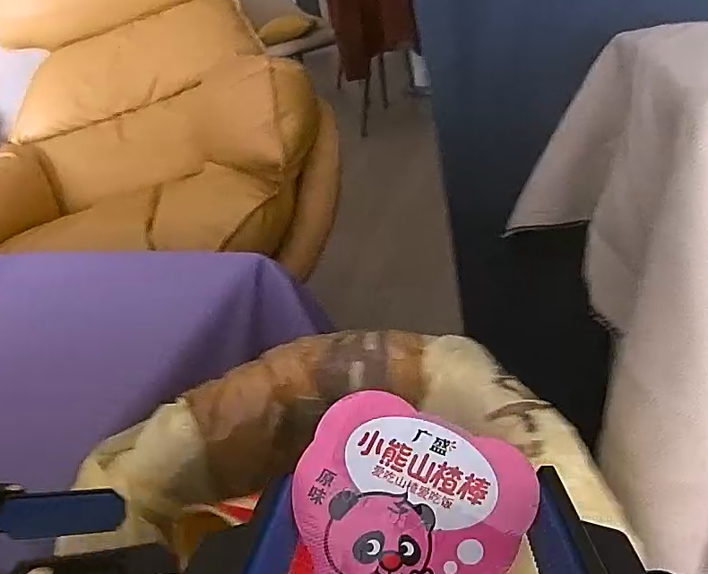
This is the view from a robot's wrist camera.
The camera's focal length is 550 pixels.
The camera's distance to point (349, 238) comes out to 66.0 inches.
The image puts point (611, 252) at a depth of 12.8 inches.
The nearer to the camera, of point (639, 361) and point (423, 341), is point (639, 361).
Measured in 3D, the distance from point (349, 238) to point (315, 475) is 62.0 inches.
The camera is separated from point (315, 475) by 4.4 inches.
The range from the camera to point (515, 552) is 3.9 inches.
